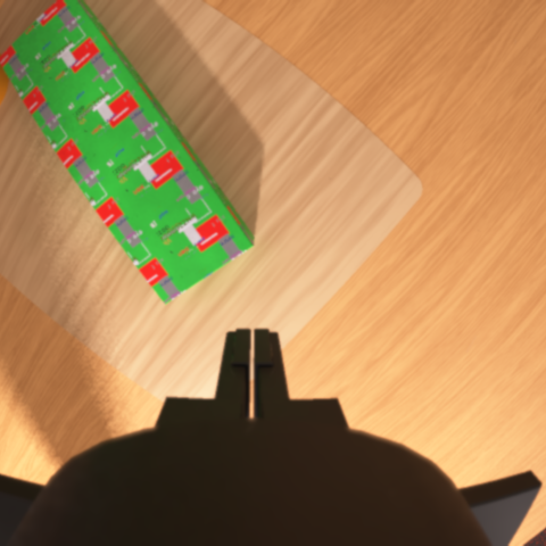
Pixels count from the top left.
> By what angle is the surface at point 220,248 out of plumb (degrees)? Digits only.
90
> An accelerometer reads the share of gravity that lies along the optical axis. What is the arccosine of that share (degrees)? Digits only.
17
